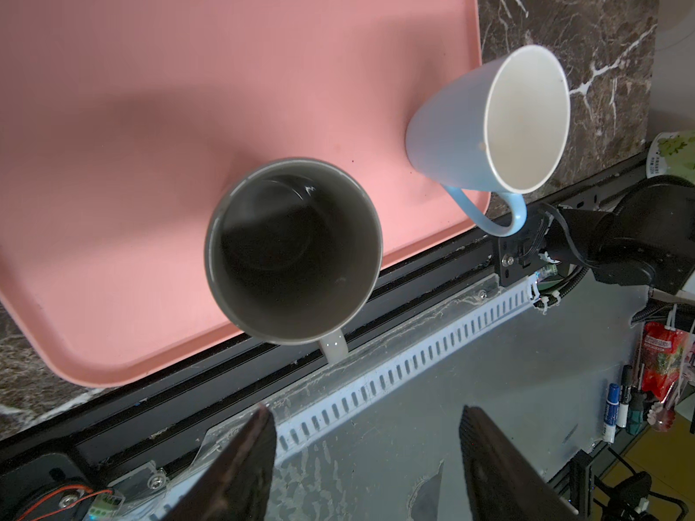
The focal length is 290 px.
Q: In the direction the gripper is pointing, how far off is the grey mug? Use a full sentence.
A: In the gripper's forward direction, the gap from the tips to the grey mug measures 15.6 centimetres.
Q: Robot: what's my move to the pink tray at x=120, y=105 in my own frame, on all axes? Use a full sentence.
A: Seen from the gripper's frame, the fingertips reach the pink tray by moving 15.0 centimetres left, 8.7 centimetres up and 13.7 centimetres forward.
Q: For the grey mug, what's the left/right correction for the gripper? Use a full sentence.
A: Lining my fingers up with the grey mug takes a sideways move of 5.9 centimetres left.
